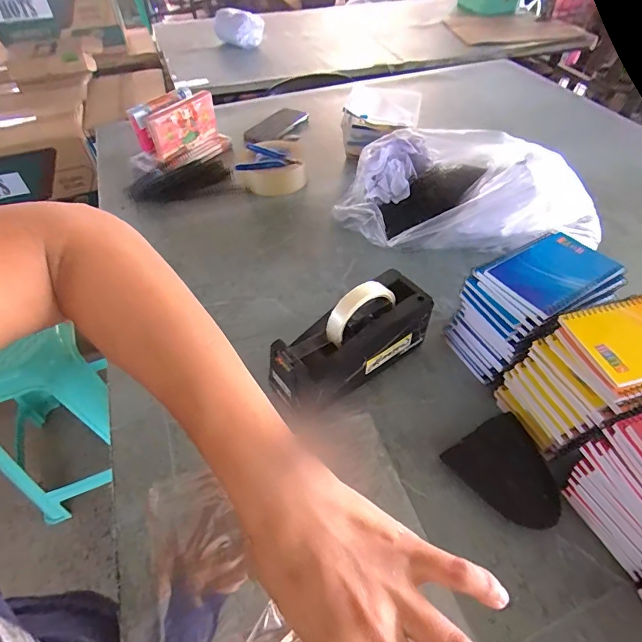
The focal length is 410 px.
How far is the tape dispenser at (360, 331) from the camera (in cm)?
48.7
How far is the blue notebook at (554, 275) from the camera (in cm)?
45.1
